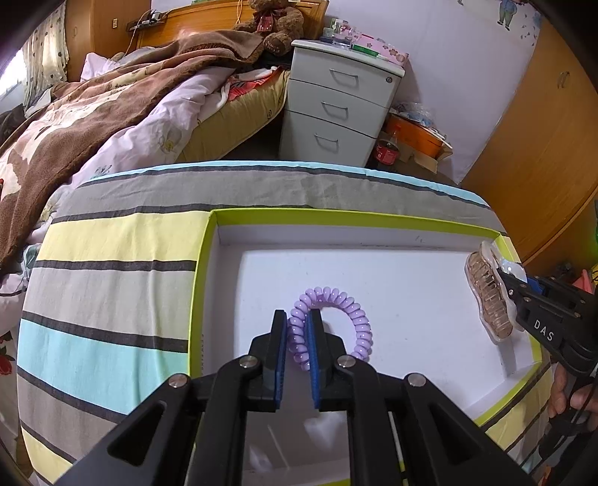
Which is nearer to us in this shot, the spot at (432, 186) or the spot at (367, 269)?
The spot at (367, 269)
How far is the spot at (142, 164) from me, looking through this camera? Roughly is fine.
~12 inches
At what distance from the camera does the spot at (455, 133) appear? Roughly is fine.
~36 inches
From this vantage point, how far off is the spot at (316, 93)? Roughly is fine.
~27 inches
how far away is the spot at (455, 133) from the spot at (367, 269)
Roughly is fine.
~51 inches
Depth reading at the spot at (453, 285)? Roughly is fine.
~6 inches
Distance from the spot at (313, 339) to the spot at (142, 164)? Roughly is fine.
~16 inches
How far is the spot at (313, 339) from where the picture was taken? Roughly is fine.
~4 inches
